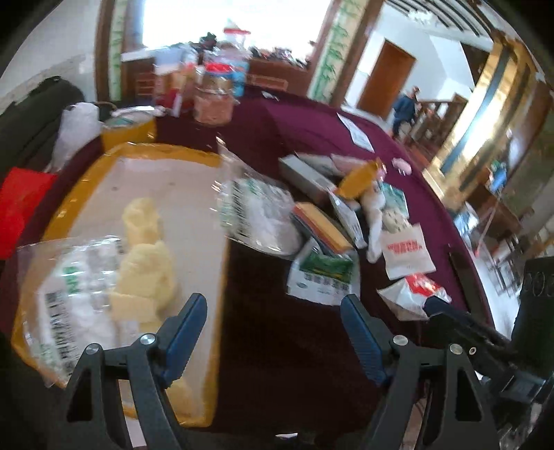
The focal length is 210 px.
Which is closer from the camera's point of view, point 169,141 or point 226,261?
point 226,261

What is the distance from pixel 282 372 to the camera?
0.527 ft

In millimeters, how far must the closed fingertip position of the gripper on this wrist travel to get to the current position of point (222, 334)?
78

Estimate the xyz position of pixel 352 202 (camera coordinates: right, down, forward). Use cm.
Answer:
(11.9, -5.5, 30.3)

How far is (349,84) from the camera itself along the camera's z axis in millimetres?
1057

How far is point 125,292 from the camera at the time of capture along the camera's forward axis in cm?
12.7

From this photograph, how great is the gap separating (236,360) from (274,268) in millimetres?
104

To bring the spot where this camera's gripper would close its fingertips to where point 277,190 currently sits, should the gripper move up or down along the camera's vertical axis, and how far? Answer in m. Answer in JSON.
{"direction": "up", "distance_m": 0.101}

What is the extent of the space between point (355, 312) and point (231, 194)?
6.34 inches

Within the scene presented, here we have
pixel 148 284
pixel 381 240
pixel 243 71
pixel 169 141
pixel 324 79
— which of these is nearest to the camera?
pixel 148 284

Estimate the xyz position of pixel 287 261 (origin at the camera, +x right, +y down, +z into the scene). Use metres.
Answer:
(0.016, 0.025, 0.234)

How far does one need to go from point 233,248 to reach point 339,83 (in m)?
1.479

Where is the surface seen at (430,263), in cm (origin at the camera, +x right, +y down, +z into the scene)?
(23.2, 3.7, 25.2)

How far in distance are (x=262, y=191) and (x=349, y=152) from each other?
33.6 centimetres

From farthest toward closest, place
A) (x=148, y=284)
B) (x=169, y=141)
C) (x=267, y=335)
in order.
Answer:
(x=169, y=141) > (x=267, y=335) > (x=148, y=284)

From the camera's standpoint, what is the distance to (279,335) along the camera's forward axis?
182 mm

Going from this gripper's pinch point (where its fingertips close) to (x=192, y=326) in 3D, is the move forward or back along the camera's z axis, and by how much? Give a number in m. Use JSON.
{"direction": "back", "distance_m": 0.041}

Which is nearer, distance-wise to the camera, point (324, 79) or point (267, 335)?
point (267, 335)

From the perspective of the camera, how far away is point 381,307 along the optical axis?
0.225m

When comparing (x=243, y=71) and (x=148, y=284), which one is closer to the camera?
(x=148, y=284)

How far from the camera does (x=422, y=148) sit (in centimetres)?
253.9

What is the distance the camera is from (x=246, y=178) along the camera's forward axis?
9.76 inches

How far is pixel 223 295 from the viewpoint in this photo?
0.633 ft

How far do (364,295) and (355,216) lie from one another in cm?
11.3

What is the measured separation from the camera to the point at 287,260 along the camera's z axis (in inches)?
9.21

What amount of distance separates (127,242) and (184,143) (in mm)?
232

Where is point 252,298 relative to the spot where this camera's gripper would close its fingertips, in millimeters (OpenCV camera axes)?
(-20, 23, 68)
